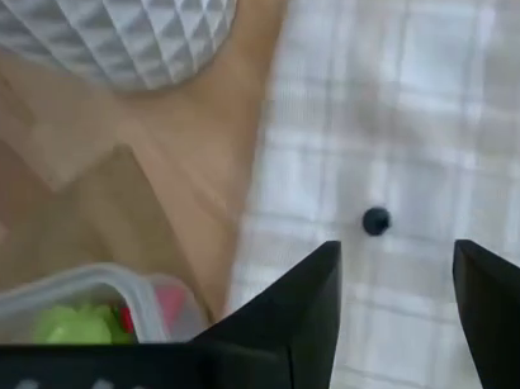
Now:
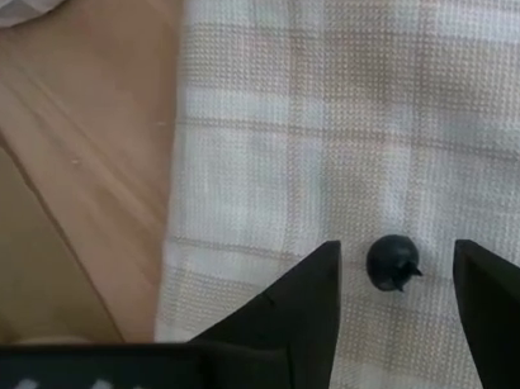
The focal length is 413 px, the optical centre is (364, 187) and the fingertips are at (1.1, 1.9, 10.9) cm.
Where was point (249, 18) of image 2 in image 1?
[304, 94]
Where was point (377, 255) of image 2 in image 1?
[367, 217]
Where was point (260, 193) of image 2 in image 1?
[304, 186]
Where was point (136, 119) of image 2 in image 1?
[224, 147]
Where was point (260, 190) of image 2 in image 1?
[304, 185]
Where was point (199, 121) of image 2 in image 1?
[274, 147]
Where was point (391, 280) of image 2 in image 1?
[375, 230]
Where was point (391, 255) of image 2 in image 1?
[375, 217]
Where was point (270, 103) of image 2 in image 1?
[314, 138]
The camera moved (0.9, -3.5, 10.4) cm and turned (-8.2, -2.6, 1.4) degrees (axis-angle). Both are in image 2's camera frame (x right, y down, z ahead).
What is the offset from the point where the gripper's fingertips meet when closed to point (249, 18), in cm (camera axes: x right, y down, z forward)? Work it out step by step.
In image 1: (304, 94)
Lens distortion: small
With the camera's turn undone = (304, 94) rotated by (8.2, 2.6, -1.4) degrees = (318, 31)
Shift in x = 318 - 249 = 69 px
Pixels from centre = 318 - 364 = -46 px
Depth = (focal length * move right - pixels from centre * move ahead) / shift = (413 * 0.9 - (-46) * 10.4) / 69 = (371.7 - (-478.4)) / 69 = 850.1 / 69 = 12.3 cm
Right of the camera = (x - centre x) * depth / focal length = (249 - 364) * 12.3 / 413 = -3.4 cm
Down from the camera = (y - centre y) * depth / focal length = (18 - 187) * 12.3 / 413 = -5.0 cm
From the fingertips = (right, down, depth) - fingertips = (-3.4, -5.0, 12.3) - (1.1, 1.9, 10.9) = (-4.5, -6.9, 1.4) cm
Is that point where the fingertips would close? no
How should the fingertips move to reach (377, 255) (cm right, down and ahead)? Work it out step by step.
In image 1: (367, 217)
Lens distortion: small
With the camera's turn undone = (367, 217) rotated by (8.2, 2.6, -1.4) degrees = (386, 157)
Shift in y = 157 - 255 = -98 px
Pixels from centre = 157 - 187 = -30 px
Depth = (focal length * move down - pixels from centre * move ahead) / shift = (413 * (-3.5) - (-30) * 10.4) / (-98) = (-1445.5 - (-312)) / (-98) = -1133.5 / (-98) = 11.6 cm
Right of the camera = (x - centre x) * depth / focal length = (377 - 364) * 11.6 / 413 = 0.4 cm
Down from the camera = (y - centre y) * depth / focal length = (255 - 187) * 11.6 / 413 = 1.9 cm
From the fingertips = (right, down, depth) - fingertips = (0.4, 1.9, 11.6) - (1.1, 1.9, 10.9) = (-0.7, 0.0, 0.7) cm
Is that point where the fingertips would close? maybe
